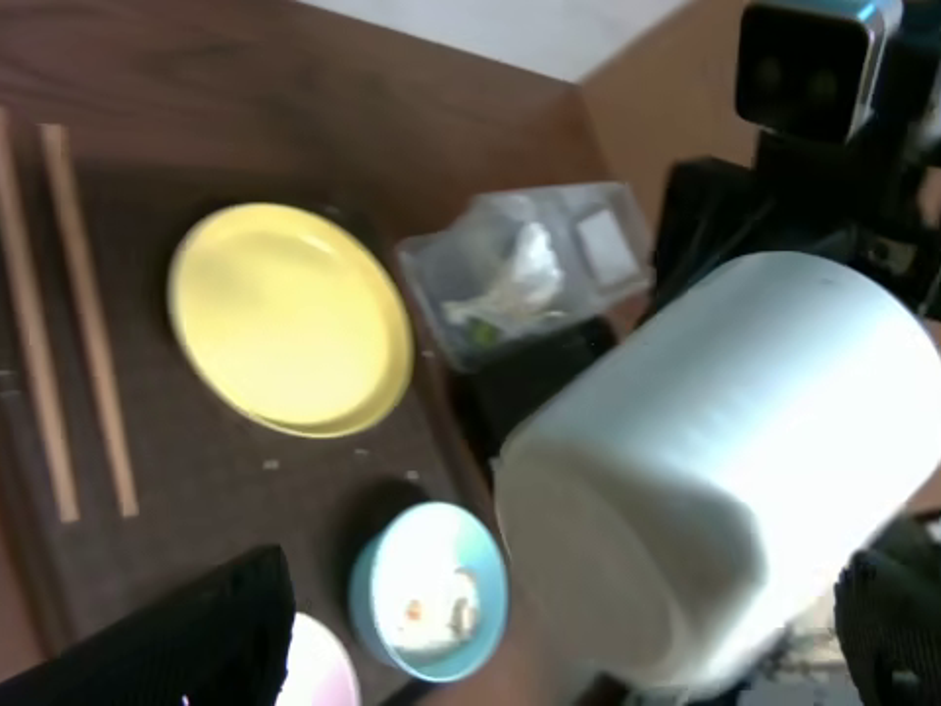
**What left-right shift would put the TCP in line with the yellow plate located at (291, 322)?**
left 20.9 centimetres

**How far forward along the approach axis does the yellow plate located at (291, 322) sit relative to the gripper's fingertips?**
37.1 centimetres

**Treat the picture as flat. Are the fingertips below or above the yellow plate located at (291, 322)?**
below

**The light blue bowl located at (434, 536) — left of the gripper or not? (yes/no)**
yes

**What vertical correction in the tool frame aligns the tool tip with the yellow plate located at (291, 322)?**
down 11.8 centimetres

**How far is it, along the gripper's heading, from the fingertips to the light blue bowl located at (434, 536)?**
30.6 centimetres

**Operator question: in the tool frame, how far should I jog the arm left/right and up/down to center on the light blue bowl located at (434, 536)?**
left 10.2 centimetres, down 26.9 centimetres

